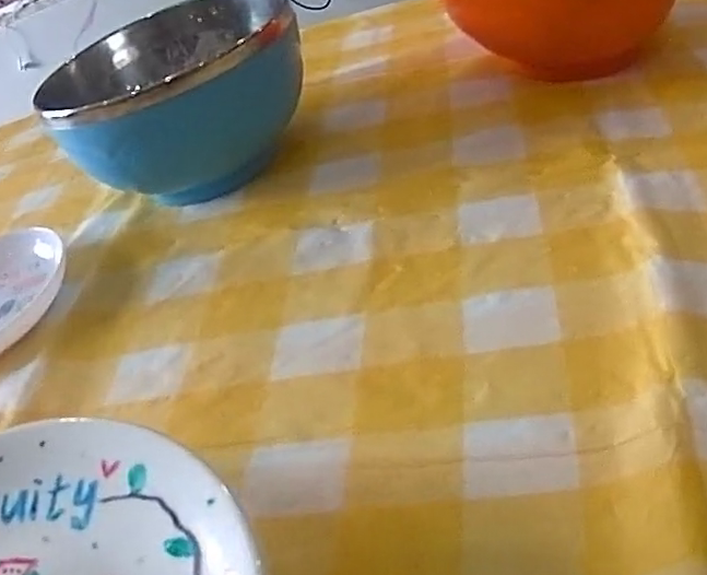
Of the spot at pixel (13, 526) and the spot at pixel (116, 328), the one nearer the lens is the spot at pixel (13, 526).
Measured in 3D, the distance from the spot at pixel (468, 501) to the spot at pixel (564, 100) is 0.218 m.
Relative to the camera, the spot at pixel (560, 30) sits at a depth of 0.336 m.
